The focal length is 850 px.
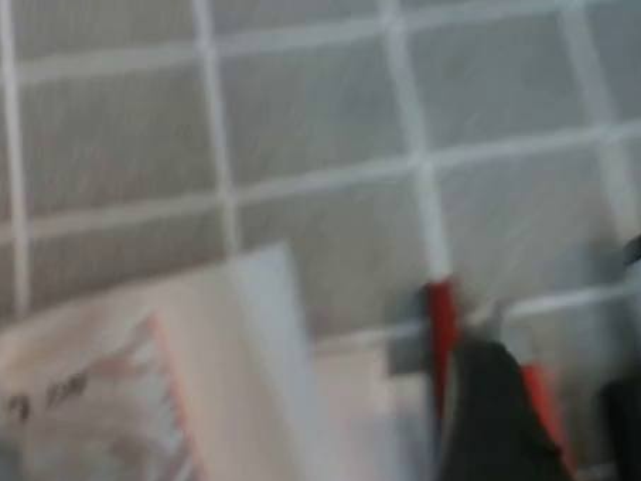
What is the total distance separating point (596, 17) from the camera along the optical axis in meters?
0.24

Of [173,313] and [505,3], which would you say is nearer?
[173,313]

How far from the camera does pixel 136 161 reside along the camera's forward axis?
8.75 inches

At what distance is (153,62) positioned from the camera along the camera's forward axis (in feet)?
0.76

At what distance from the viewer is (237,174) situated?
0.732ft

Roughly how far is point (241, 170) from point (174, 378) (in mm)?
58

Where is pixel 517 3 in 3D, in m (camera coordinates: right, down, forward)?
(0.056, -0.068, 0.245)

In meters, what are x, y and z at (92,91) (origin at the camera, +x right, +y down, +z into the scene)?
(-0.060, -0.040, 0.227)

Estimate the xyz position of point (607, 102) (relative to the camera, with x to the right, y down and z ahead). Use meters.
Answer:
(0.079, -0.038, 0.237)

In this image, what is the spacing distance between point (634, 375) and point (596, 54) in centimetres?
9.1

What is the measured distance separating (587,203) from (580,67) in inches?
1.59

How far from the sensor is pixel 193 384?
0.20 meters

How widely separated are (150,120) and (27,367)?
7.1cm

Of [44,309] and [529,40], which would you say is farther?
[529,40]

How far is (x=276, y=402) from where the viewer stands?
0.657 feet

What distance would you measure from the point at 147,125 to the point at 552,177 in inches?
4.26

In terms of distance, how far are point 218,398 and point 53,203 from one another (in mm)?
67

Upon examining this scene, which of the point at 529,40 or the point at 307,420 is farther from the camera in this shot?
the point at 529,40

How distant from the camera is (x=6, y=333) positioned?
196mm

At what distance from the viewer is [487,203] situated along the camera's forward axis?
226 millimetres

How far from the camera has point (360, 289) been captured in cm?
21.6
